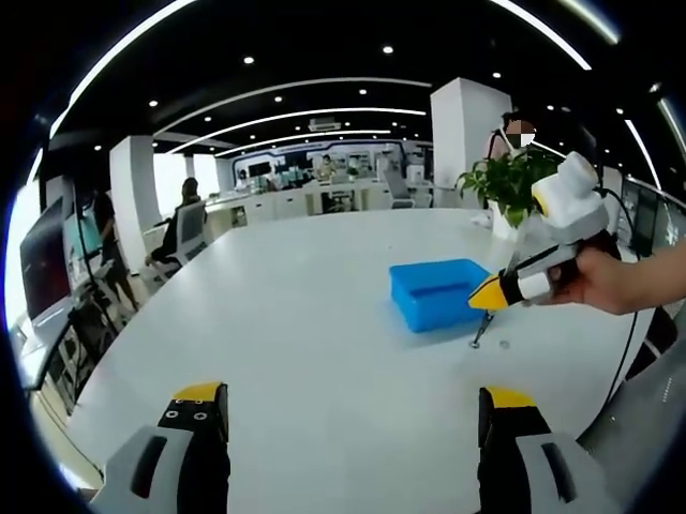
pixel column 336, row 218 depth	0.973 meters
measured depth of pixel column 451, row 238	0.680 meters
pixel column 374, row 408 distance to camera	0.207 meters
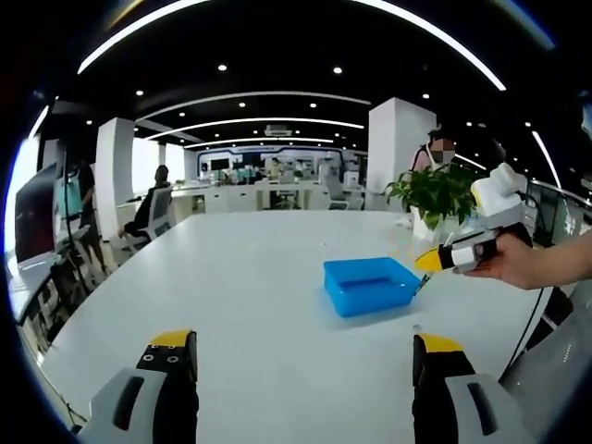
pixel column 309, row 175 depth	5.101 meters
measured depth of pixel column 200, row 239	0.657 meters
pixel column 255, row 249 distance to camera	0.588 meters
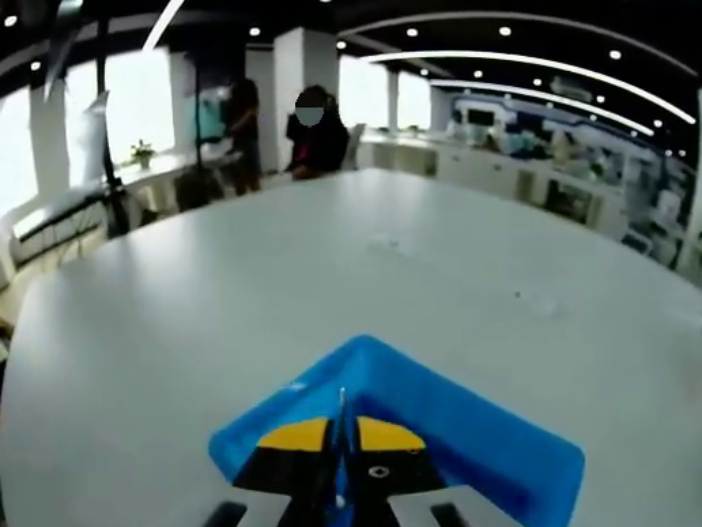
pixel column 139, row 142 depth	1.990 meters
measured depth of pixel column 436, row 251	0.436 meters
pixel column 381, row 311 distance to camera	0.301 meters
